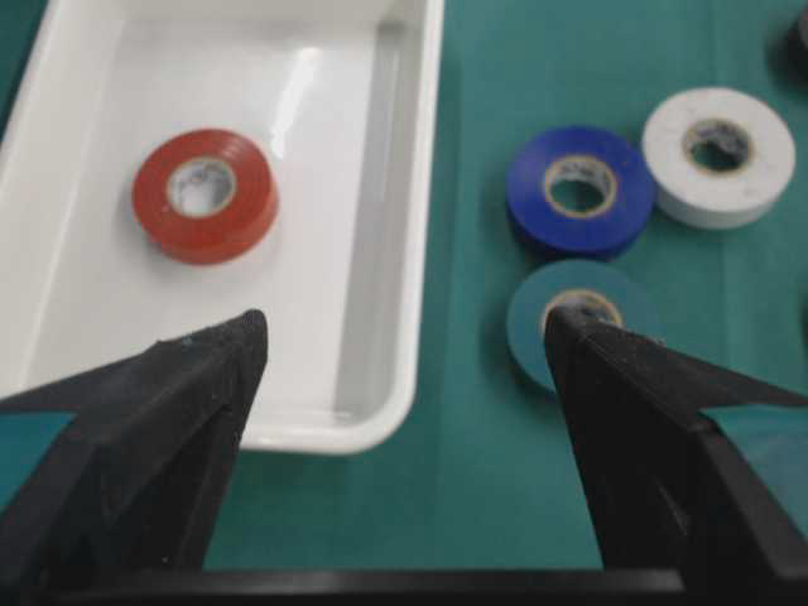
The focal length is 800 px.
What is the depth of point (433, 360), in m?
0.401
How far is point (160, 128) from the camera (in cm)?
46.7
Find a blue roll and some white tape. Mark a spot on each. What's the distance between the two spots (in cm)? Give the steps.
Blue roll: pixel (594, 157), depth ≈ 42.2 cm
White tape: pixel (708, 198), depth ≈ 40.7 cm
Offset across the image ≈ 5.9 cm
Depth offset = 42.2 - 40.7 = 1.5 cm
Distance = sqrt(offset across the image^2 + depth offset^2) = sqrt(5.9^2 + 1.5^2) = 6.1 cm
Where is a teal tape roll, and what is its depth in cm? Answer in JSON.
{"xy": [594, 287], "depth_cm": 39.3}
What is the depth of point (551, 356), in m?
0.161
